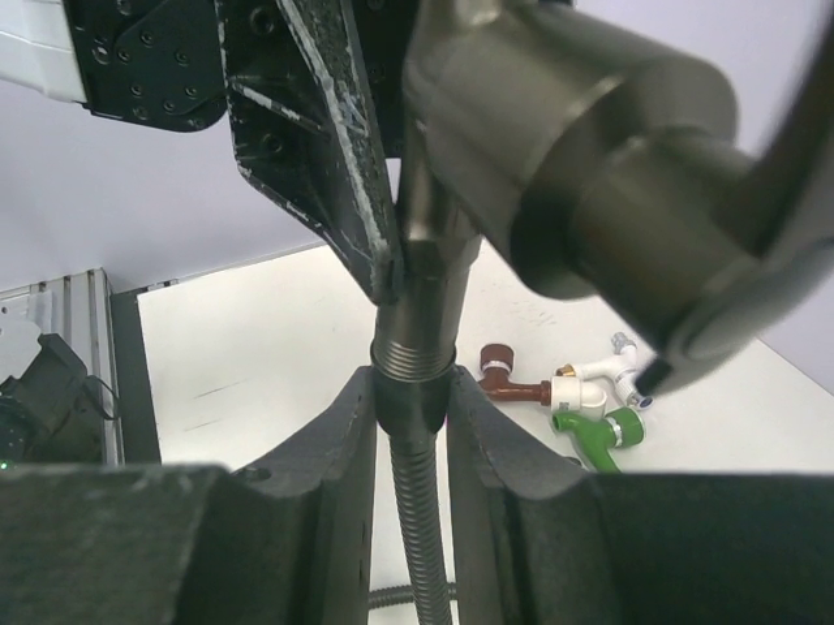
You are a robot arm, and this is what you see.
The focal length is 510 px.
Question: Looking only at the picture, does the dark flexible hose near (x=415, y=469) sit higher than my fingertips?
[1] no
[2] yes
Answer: [1]

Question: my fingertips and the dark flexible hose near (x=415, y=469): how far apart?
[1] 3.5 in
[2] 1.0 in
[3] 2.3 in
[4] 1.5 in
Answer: [2]

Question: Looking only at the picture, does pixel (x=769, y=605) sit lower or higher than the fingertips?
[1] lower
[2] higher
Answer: [1]

